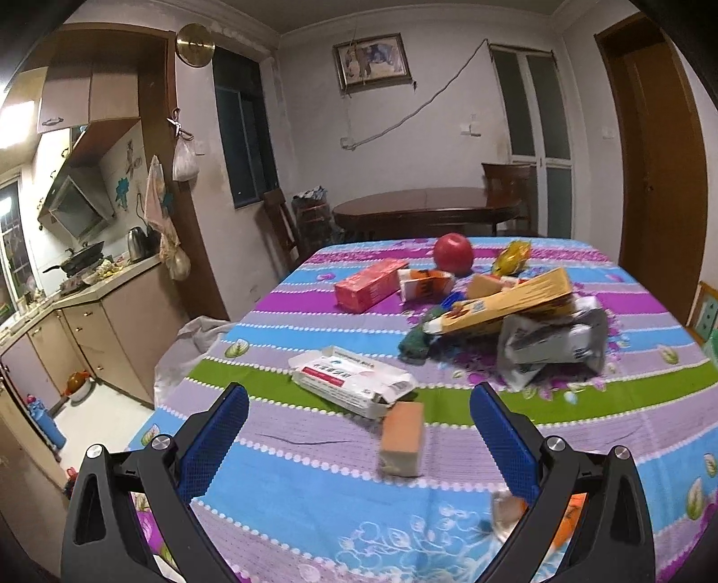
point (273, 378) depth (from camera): 0.3 m
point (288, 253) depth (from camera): 1.9 m
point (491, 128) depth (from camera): 1.7 m
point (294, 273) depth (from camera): 0.6 m
